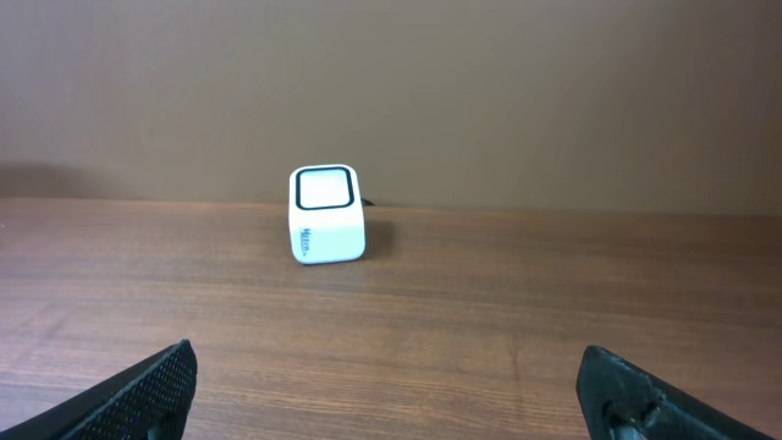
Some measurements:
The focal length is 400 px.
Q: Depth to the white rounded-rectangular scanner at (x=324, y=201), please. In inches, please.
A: 19.6 in
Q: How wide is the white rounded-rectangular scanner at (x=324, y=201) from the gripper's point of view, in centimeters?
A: 9.0 cm
